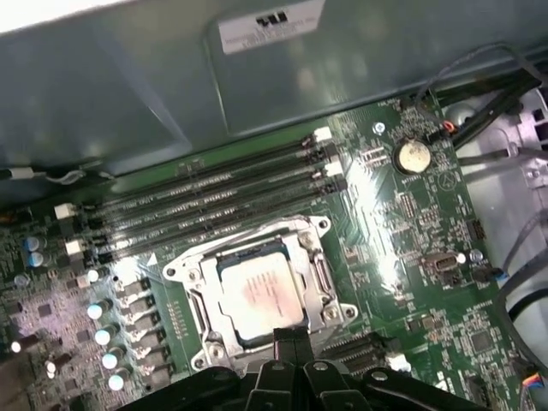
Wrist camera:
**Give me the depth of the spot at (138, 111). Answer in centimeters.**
Around 12.8 centimeters.

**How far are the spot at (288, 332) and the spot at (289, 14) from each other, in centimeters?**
Just about 12.4 centimeters.

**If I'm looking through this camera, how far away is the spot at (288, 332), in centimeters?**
About 15.2 centimeters.

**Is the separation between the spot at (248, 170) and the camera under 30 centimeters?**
Yes.

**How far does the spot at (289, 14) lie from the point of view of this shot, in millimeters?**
The spot at (289, 14) sits about 94 millimeters away.

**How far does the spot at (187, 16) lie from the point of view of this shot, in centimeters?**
8.1 centimeters, roughly.

